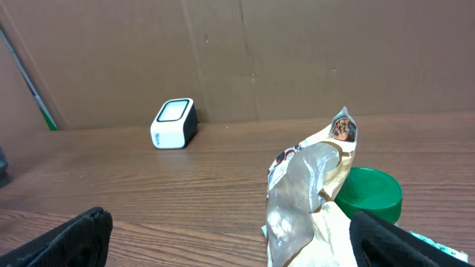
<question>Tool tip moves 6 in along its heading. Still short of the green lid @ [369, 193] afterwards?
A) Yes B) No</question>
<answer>B)</answer>
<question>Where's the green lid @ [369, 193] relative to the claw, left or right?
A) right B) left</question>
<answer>A)</answer>
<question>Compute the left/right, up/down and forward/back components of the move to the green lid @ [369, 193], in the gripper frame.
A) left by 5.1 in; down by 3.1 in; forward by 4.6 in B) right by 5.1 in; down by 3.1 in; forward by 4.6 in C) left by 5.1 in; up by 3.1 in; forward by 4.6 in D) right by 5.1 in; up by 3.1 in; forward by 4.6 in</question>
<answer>B)</answer>
